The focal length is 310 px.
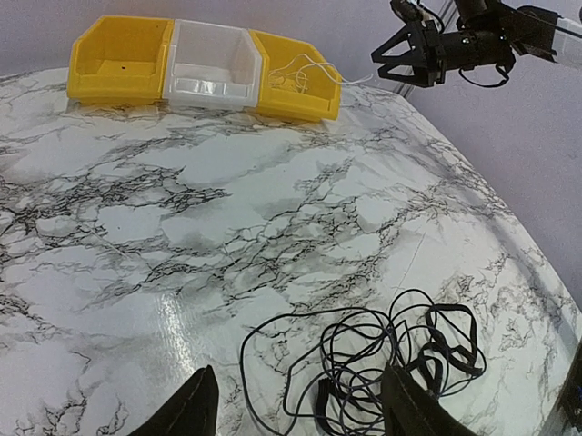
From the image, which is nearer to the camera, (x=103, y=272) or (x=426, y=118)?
(x=103, y=272)

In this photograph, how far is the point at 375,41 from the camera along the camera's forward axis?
2.012 feet

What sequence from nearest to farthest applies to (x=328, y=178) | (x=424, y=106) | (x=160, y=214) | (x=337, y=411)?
(x=337, y=411) < (x=160, y=214) < (x=328, y=178) < (x=424, y=106)

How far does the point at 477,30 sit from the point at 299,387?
47.6 cm

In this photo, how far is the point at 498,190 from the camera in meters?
0.592

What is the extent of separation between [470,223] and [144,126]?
1.549 feet

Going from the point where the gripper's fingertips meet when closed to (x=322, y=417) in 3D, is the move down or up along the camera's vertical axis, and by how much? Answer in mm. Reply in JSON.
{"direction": "down", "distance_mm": 80}

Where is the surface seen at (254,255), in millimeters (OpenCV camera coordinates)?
(-36, 27, 255)

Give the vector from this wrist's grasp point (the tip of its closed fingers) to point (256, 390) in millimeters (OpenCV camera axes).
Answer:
(-28, 58, 91)

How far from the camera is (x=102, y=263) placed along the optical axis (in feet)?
0.657

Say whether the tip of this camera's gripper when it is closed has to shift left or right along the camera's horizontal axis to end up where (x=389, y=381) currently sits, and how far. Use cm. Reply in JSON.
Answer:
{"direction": "right", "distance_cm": 2.8}

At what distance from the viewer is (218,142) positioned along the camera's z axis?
13.34 inches

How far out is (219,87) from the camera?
13.60 inches

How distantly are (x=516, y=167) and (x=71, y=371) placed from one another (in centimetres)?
77.7

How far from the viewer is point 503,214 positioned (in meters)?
0.500

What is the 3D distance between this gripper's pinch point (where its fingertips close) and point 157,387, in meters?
0.124

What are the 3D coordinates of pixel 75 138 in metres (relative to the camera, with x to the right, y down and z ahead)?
(-0.242, -0.093, 0.267)

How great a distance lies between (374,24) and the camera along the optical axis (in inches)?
22.52

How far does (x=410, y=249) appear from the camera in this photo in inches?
13.04

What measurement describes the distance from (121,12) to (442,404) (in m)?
0.650

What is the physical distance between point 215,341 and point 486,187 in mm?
589

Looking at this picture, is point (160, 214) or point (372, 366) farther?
point (160, 214)

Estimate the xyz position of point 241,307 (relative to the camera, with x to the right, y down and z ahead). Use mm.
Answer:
(-41, 62, 221)

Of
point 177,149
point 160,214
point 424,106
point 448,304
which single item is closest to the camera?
point 160,214

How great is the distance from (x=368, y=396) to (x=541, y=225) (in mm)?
574

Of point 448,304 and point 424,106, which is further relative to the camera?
point 424,106

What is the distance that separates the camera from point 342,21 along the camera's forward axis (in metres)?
0.539
